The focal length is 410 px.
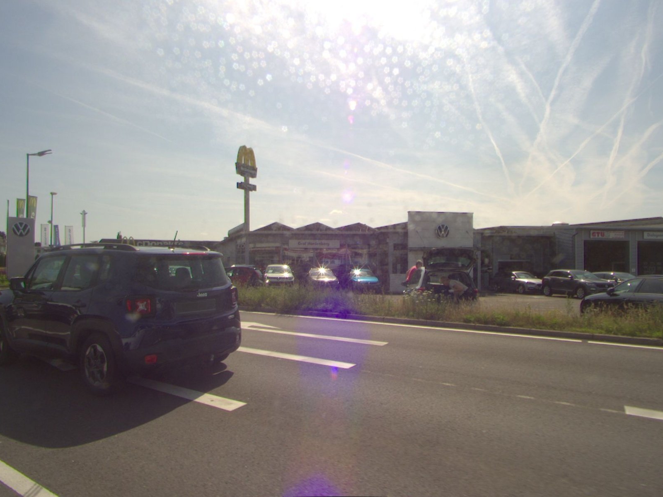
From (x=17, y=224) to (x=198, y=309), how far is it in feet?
89.9

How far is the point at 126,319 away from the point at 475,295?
7891 mm

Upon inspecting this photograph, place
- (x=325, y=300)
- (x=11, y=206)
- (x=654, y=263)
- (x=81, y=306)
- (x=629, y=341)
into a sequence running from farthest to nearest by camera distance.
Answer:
(x=11, y=206)
(x=654, y=263)
(x=325, y=300)
(x=629, y=341)
(x=81, y=306)

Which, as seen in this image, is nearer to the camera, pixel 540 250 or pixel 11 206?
pixel 540 250

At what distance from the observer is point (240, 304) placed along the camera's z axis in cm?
507

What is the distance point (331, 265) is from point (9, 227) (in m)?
23.4

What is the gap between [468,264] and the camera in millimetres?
10613

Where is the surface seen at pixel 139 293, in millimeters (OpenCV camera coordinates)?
(-1986, 448, 4237)

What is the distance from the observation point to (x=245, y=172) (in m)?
43.9

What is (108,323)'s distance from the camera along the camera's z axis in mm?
4281

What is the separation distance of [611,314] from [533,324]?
143 centimetres

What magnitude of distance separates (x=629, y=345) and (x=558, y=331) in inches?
42.1

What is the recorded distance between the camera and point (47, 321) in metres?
4.97

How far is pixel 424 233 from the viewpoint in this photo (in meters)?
26.1

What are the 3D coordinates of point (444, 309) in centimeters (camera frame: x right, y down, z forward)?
(250, 129, 891)

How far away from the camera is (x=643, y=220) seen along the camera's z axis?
169 feet

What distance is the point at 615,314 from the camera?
7398mm

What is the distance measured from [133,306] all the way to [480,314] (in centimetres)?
676

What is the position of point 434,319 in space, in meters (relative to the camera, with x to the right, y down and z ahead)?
(2.22, 1.48, 8.75)

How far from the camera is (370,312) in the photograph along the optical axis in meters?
9.68

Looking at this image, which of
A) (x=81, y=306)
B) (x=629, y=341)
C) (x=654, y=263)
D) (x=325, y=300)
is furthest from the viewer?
(x=654, y=263)

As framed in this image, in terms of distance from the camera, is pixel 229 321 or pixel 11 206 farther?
pixel 11 206

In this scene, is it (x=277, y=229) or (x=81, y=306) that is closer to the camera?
(x=81, y=306)
